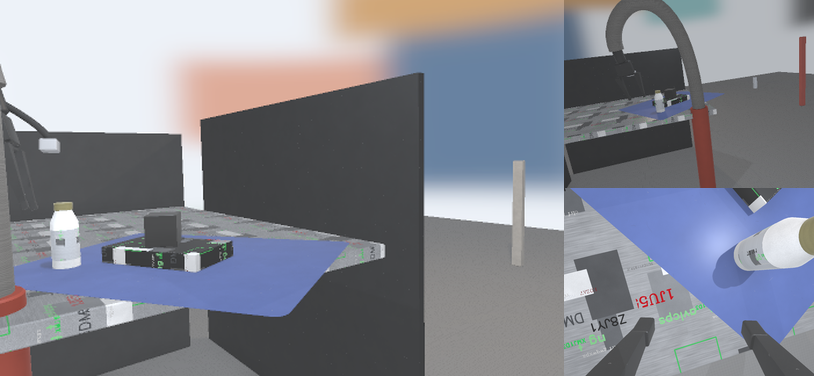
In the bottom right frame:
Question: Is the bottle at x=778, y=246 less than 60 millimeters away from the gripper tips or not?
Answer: No

